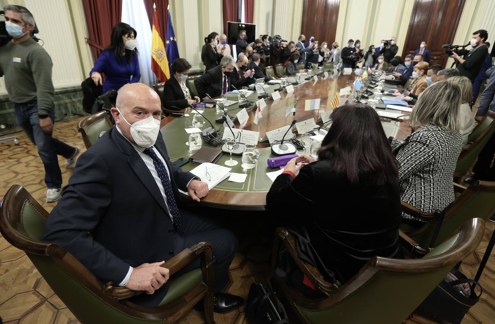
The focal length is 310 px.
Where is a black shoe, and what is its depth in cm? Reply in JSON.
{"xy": [222, 303], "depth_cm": 162.6}
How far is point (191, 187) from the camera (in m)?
1.507
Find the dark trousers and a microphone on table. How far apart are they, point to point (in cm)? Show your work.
Dark trousers: pixel (43, 142), depth ~ 233.7 cm
Microphone on table: pixel (285, 146), depth ~ 191.6 cm
Gap in the image plane ~ 176.4 cm
Depth gap = 233.7 - 191.6 = 42.1 cm
Distance = sqrt(gap in the image plane**2 + depth gap**2) = sqrt(176.4**2 + 42.1**2) = 181.4 cm
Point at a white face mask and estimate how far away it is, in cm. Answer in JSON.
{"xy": [144, 130], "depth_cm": 129.7}
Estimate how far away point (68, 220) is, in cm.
110.2
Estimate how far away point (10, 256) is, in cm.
195.1
